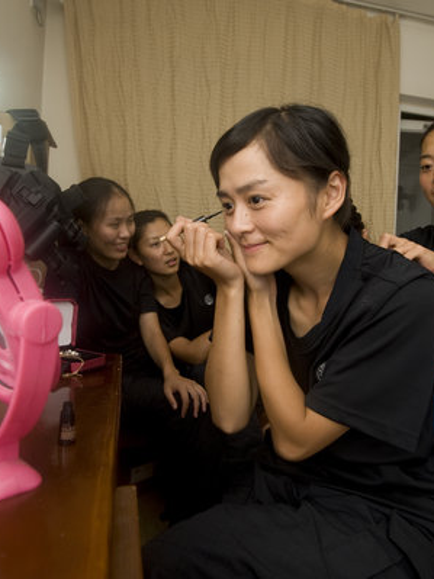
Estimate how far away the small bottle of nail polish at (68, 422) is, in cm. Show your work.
Edges: (68, 400), (66, 444)
Real size ~ 6.1 cm
Size in pixels = sqrt((68 - 66)**2 + (444 - 400)**2) = 44 px
Focal length ~ 430 px
Distance from the camera = focal length * real size / size in pixels = 430 * 6.1 / 44 = 59.6 cm
